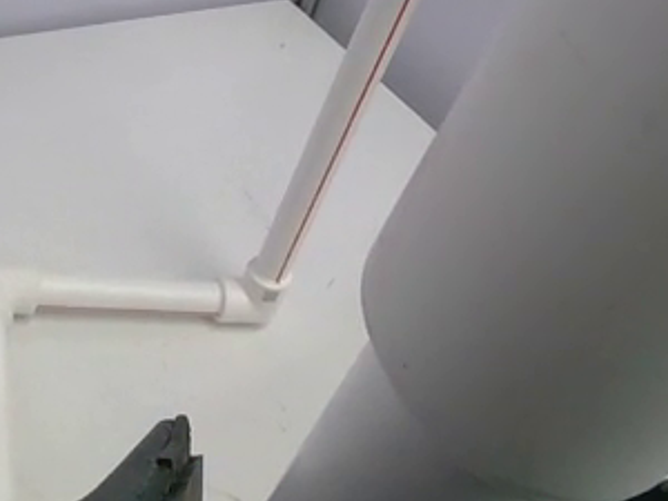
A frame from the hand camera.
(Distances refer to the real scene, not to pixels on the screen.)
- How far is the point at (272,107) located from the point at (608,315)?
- 809 millimeters
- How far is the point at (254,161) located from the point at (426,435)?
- 721 millimeters
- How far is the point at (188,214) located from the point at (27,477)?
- 269 millimeters
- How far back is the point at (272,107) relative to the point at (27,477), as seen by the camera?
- 361 millimeters
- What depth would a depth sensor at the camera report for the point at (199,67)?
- 858 millimeters
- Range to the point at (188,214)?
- 706 millimeters
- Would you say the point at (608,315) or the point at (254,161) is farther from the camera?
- the point at (254,161)
